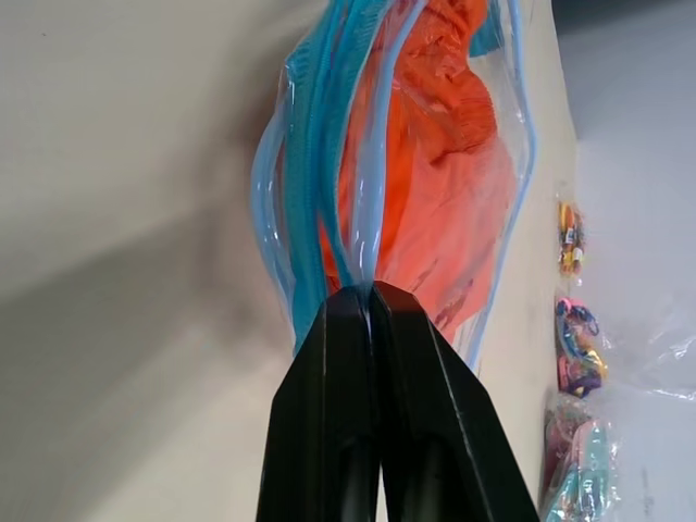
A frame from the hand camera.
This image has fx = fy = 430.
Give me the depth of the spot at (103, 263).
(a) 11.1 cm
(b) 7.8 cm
(a)
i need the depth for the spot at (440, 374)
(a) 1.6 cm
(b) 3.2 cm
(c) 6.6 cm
(c)
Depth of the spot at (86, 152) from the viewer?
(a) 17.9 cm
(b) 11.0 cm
(b)
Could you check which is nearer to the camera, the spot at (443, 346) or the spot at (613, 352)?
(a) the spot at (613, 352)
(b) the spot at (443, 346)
(b)
